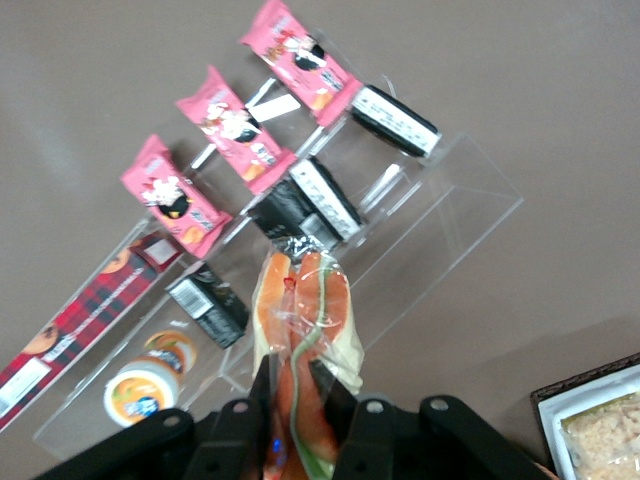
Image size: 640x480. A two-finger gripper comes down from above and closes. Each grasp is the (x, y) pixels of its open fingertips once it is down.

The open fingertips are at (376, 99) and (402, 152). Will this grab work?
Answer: No

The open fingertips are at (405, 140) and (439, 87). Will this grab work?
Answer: No

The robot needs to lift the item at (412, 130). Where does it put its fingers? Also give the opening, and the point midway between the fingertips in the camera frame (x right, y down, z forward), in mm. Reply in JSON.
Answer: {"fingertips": [[372, 150], [403, 97]], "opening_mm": 53, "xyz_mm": [55, -101, 335]}

